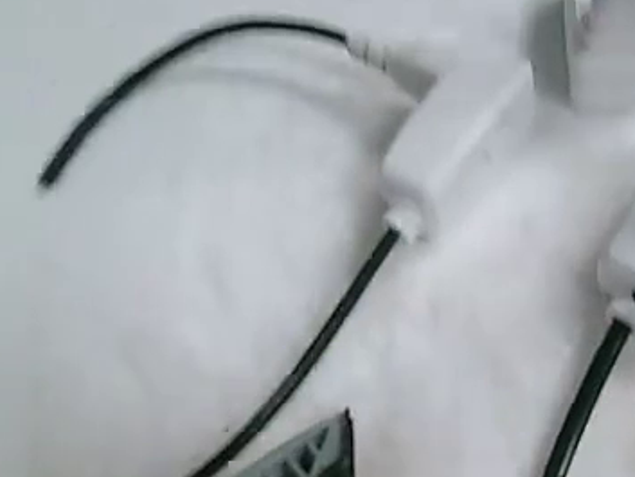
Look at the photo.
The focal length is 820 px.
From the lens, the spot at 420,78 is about 211mm away.
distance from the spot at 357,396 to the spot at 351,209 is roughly 52mm
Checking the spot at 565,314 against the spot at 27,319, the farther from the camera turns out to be the spot at 27,319.
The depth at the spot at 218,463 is 189mm.
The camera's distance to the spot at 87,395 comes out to 212mm.
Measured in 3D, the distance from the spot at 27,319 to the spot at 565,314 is 141mm.
